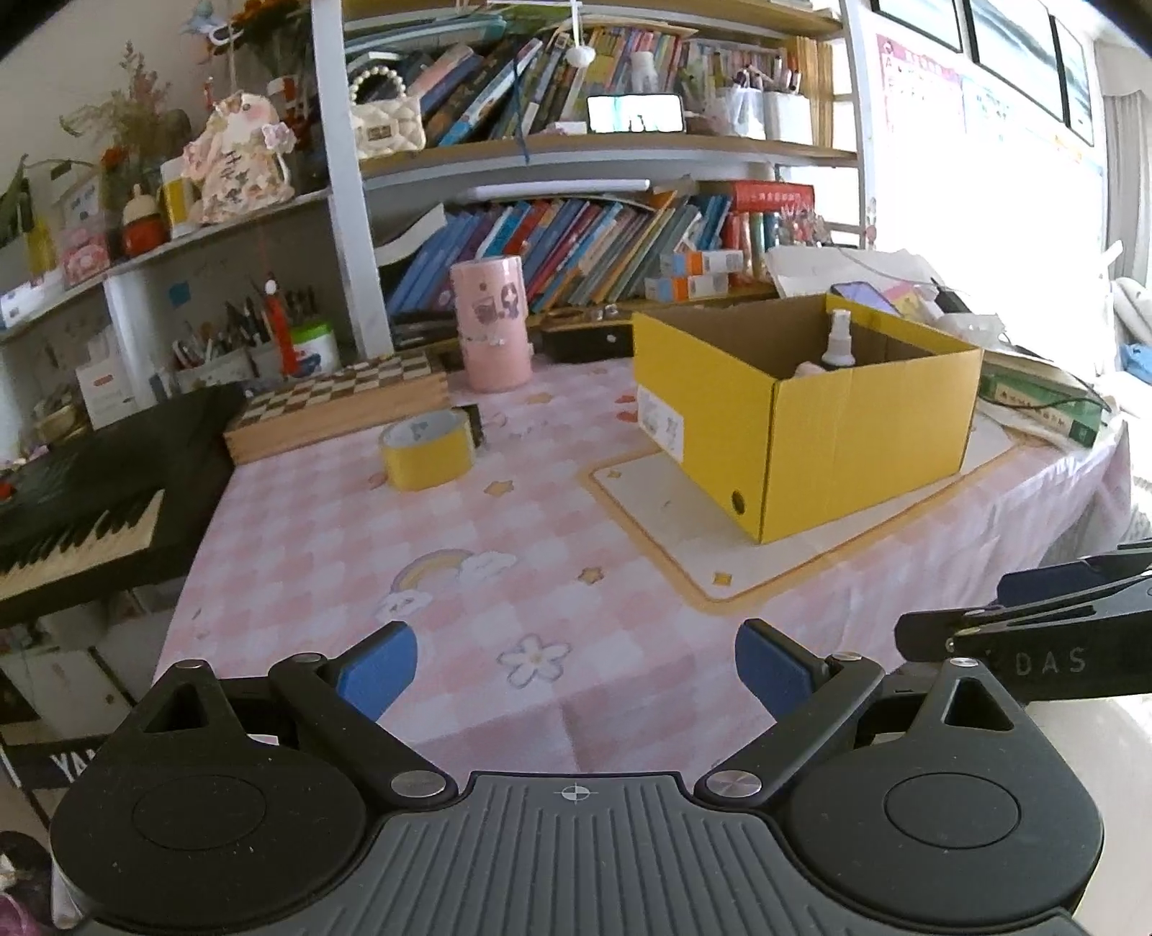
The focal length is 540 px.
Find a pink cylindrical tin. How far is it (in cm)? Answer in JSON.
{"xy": [492, 323], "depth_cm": 61.8}
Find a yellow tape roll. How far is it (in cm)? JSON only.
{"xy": [425, 450], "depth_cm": 45.3}
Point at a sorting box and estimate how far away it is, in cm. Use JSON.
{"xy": [849, 425], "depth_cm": 32.6}
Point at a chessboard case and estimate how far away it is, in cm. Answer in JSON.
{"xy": [338, 407], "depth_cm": 58.2}
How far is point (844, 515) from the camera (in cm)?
37.0
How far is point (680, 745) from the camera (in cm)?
32.5
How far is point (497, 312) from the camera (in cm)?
61.2
